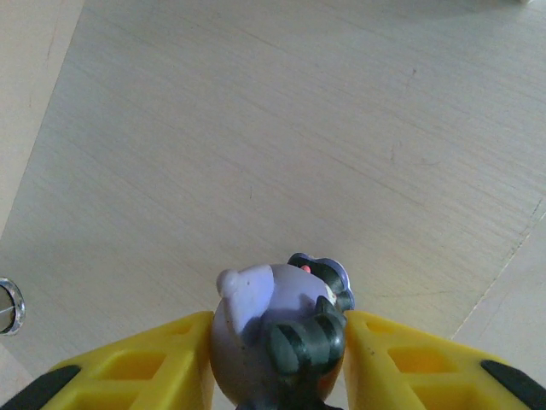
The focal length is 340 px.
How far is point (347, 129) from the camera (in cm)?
11.4
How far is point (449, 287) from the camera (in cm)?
10.6
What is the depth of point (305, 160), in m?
0.120
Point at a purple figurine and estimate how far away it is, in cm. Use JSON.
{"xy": [277, 346], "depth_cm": 6.7}
